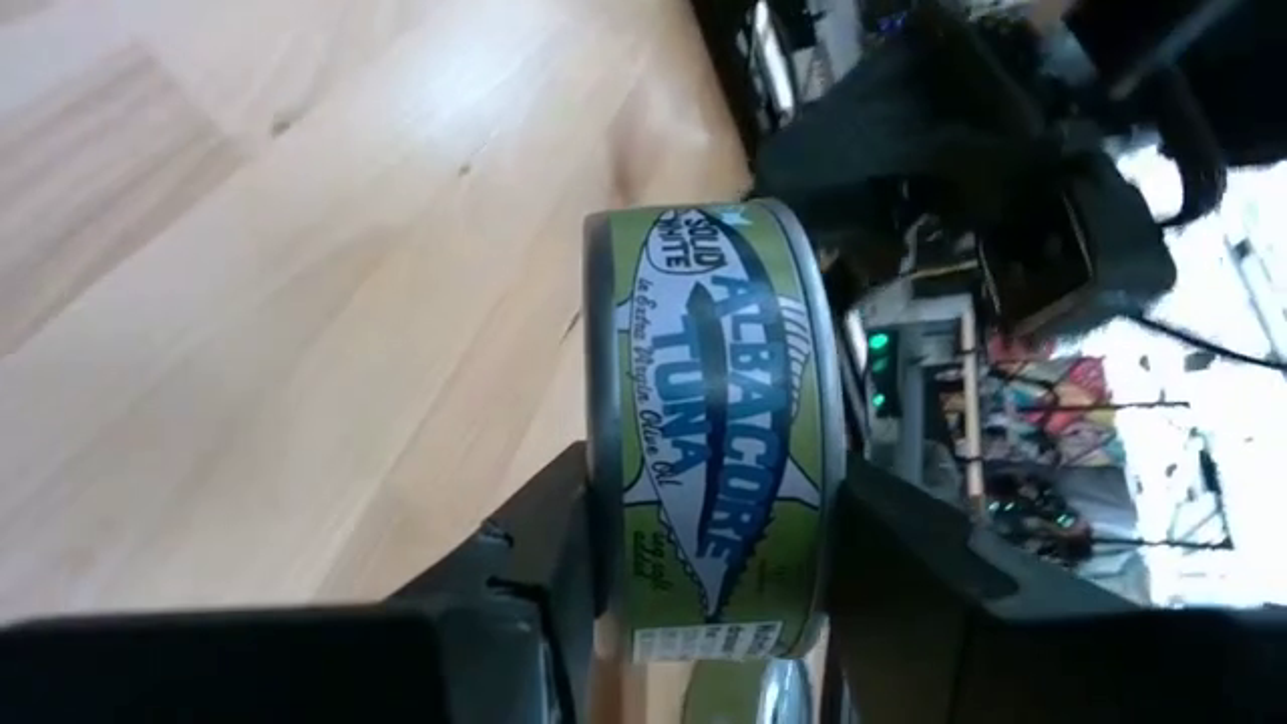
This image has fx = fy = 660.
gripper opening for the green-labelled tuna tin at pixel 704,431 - 34 millimeters
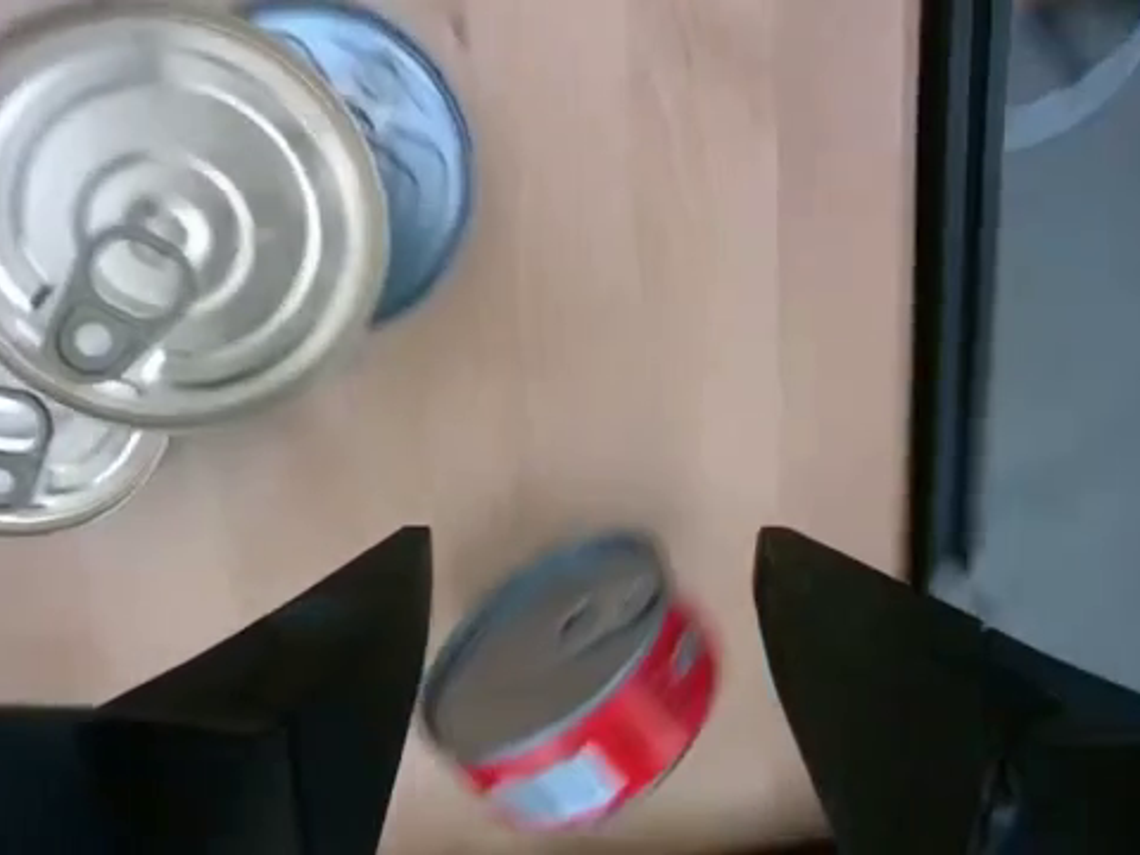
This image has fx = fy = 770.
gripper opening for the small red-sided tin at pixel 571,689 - 71 millimeters
